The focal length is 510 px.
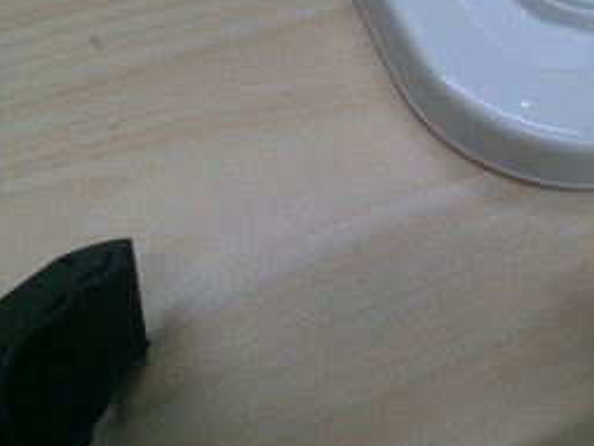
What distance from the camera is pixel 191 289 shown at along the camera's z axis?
4.12 inches

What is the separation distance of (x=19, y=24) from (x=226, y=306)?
0.101m

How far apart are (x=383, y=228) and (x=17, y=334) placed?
0.225ft

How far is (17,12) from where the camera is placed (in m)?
0.147

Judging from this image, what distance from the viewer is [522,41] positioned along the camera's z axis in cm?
11.9

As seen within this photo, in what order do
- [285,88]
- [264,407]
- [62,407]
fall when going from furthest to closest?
1. [285,88]
2. [264,407]
3. [62,407]

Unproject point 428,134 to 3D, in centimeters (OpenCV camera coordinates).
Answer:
(3.1, -2.1, 11.7)

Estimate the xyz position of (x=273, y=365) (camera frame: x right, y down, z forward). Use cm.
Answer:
(-0.4, 2.7, 9.6)

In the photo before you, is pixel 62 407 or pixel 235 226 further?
pixel 235 226

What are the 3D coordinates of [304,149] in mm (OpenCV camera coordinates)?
(2, -17, 118)

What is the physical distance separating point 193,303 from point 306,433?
0.110 ft

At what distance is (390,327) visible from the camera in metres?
0.097

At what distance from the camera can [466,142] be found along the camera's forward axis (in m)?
0.110

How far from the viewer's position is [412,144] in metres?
0.116

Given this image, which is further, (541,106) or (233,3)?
(233,3)

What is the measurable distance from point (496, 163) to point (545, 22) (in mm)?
42

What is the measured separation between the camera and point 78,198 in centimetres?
11.7

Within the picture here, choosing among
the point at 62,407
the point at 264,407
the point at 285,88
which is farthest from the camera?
the point at 285,88

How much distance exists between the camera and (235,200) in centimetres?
11.3

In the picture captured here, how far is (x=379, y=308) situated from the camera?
99 mm

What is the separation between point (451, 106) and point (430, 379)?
0.186 feet
